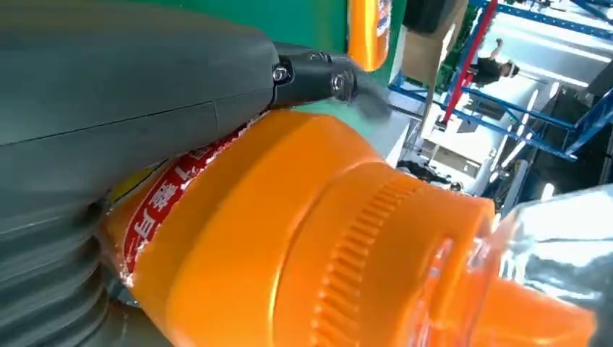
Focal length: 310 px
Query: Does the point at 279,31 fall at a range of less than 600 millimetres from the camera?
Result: Yes.
